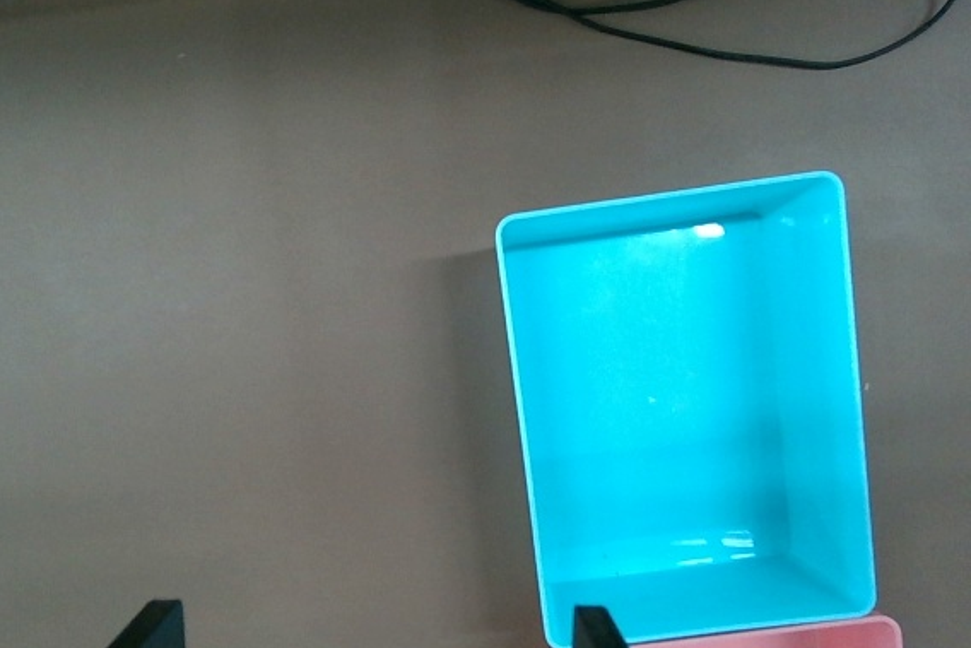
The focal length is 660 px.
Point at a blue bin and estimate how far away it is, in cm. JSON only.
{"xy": [684, 341], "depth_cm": 56.1}
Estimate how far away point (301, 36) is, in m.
0.55
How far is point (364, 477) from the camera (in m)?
0.58
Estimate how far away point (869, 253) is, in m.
0.55
